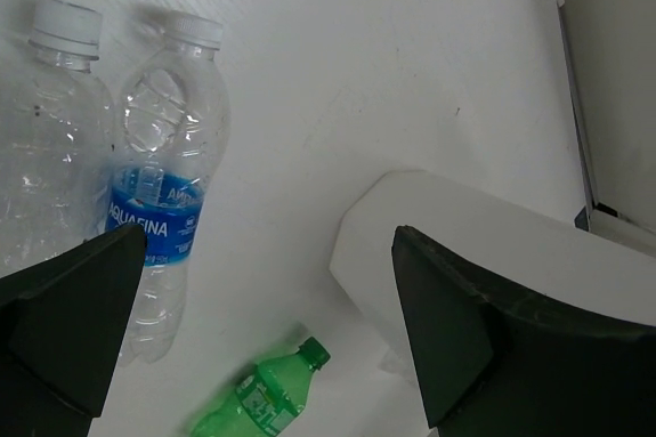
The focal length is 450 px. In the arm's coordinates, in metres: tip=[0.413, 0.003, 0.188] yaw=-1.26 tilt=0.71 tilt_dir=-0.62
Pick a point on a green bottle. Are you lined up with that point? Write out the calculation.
Green bottle: at (269, 398)
Where the gripper would land, going straight down: (115, 103)
Error right in the image ≈ 0.082 m
Error up in the image ≈ -0.296 m
Image right, in the arm's axes = (cos(yaw), sin(yaw)) = (cos(-1.26), sin(-1.26)) = (0.306, -0.952)
Image up, in the arm's axes = (-sin(yaw), cos(yaw)) = (0.952, 0.306)
Move = error right · image right + error up · image up = 0.082 · (0.306, -0.952) + (-0.296) · (0.952, 0.306) = (-0.257, -0.169) m
Target = tip + move = (0.413, 0.003) + (-0.257, -0.169) = (0.156, -0.166) m
Distance to move = √((-0.257)² + (-0.169)²) = 0.308 m
Lined up (within 0.02 m)? 0.308 ≥ 0.02, so no
